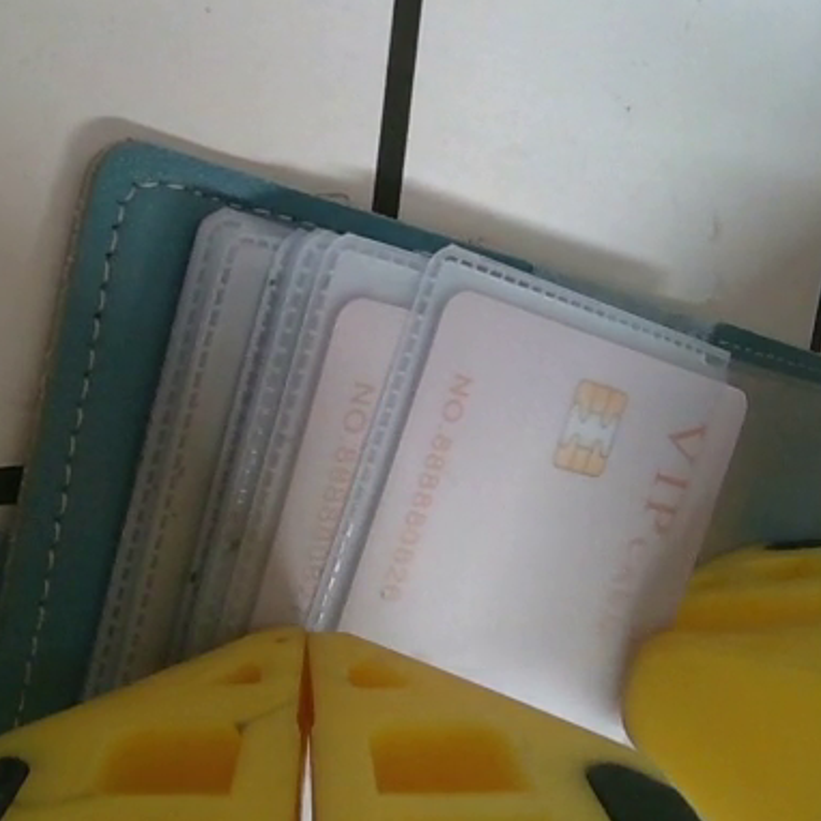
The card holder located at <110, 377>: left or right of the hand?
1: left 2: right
1
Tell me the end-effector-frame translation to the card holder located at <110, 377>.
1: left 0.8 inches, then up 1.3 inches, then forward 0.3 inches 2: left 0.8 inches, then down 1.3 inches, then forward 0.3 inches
1
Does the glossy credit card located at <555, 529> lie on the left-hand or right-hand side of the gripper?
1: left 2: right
2
